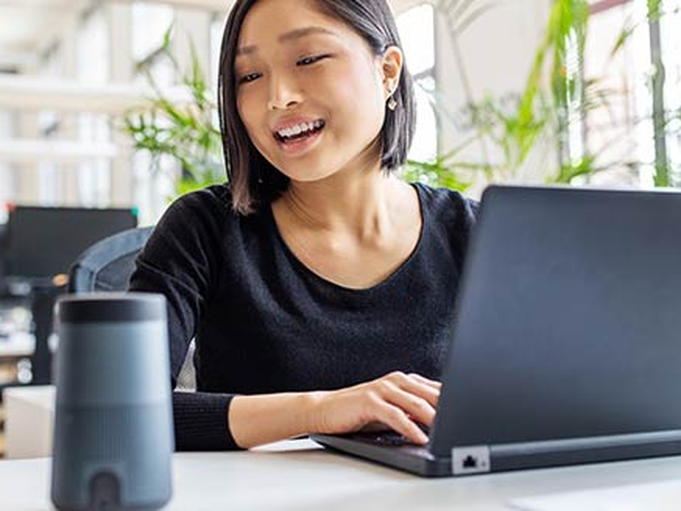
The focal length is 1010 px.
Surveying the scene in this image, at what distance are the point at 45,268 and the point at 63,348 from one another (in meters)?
3.61

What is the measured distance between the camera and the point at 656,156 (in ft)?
10.0

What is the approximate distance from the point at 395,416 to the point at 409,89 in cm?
68

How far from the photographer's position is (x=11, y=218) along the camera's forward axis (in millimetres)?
4059

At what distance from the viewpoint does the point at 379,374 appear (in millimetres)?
1353

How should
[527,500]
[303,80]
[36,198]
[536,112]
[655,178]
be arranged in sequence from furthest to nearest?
[36,198], [536,112], [655,178], [303,80], [527,500]

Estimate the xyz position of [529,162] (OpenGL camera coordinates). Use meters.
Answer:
(0.77, 0.38, -4.13)

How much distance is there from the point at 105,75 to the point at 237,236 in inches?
354

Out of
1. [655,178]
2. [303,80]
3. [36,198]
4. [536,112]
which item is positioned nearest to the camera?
[303,80]

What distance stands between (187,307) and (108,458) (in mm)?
636

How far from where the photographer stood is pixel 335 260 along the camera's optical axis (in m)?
1.39

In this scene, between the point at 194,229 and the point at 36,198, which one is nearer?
the point at 194,229

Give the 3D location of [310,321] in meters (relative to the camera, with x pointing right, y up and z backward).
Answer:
(-0.04, -0.09, -1.33)

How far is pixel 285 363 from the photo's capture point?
4.38 feet

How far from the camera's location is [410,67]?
1.53 metres

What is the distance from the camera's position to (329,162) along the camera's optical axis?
132cm

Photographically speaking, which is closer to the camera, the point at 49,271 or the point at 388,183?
the point at 388,183

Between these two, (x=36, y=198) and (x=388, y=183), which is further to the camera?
(x=36, y=198)

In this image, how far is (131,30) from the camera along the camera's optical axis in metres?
9.26

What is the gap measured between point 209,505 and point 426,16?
2803 millimetres

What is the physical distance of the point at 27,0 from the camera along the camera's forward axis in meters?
9.76

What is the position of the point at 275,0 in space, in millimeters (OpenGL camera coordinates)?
(-86, 334, -1321)

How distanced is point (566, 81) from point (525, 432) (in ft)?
5.65
